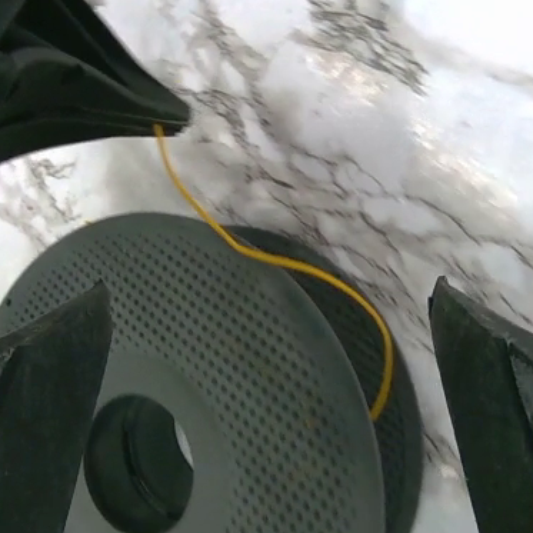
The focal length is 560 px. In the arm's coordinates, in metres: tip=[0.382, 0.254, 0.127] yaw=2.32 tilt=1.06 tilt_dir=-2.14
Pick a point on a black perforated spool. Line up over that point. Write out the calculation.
Black perforated spool: pixel (220, 337)
Spot straight below the gripper: (379, 299)
Offset right in the picture ~ -0.043 m
Offset up in the picture ~ -0.014 m
Picture right, in the arm's axes = (cos(yaw), sin(yaw)) = (cos(2.32), sin(2.32)) = (-0.681, 0.732)
Picture up, in the arm's axes = (-sin(yaw), cos(yaw)) = (-0.732, -0.681)
Move = offset right * picture right + offset up * picture up = -0.043 * (-0.681, 0.732) + (-0.014) * (-0.732, -0.681) = (0.040, -0.022) m
Target = tip + move = (0.382, 0.254) + (0.040, -0.022) = (0.422, 0.232) m
Length of the move = sqrt(0.040**2 + (-0.022)**2) = 0.046 m
Already lined up (within 0.02 m)? 0.046 >= 0.02, so no
